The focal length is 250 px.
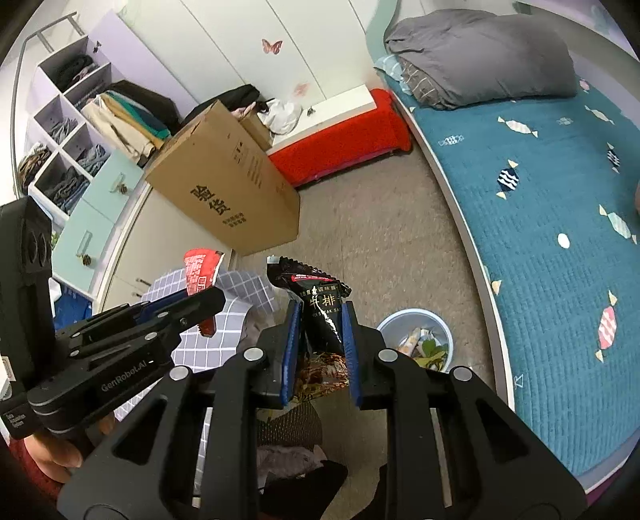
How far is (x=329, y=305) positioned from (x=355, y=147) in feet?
4.311

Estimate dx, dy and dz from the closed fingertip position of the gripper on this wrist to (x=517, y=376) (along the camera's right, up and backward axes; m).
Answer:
(0.388, -0.222, -0.198)

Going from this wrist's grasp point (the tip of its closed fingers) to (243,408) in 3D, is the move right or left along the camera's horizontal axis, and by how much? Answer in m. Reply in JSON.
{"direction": "left", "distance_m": 0.023}

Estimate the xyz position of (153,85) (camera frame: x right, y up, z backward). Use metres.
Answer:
(-1.072, 1.027, -1.030)

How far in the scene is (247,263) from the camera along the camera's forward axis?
1.499 metres

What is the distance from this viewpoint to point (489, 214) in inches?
20.70

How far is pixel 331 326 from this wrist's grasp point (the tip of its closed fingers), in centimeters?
1.7

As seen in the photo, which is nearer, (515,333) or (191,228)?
(515,333)

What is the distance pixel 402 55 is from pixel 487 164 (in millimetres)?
640

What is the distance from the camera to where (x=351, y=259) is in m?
1.165

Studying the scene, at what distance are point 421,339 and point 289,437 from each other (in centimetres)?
53.3

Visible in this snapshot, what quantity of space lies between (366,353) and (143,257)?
1184 millimetres

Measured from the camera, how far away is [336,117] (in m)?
1.177

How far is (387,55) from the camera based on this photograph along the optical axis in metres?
1.063

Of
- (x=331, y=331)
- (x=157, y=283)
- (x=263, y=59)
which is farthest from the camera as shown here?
(x=263, y=59)

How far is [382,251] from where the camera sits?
110.8cm

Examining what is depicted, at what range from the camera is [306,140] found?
1249 mm

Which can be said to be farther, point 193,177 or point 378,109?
point 378,109

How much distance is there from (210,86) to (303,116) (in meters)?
0.651

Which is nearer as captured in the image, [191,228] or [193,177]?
[193,177]

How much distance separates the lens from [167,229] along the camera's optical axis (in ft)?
3.531

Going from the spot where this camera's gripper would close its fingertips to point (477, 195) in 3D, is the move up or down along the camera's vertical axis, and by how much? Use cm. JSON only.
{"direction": "up", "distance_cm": 17.7}

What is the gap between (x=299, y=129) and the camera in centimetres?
127.0

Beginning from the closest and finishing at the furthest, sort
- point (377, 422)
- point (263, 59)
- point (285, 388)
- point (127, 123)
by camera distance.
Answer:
1. point (285, 388)
2. point (377, 422)
3. point (127, 123)
4. point (263, 59)

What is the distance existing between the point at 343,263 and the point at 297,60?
1199mm

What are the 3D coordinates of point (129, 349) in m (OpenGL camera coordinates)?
(-0.079, -0.042, -0.072)

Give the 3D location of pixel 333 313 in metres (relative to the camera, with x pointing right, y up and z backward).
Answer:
(0.005, -0.031, -0.116)
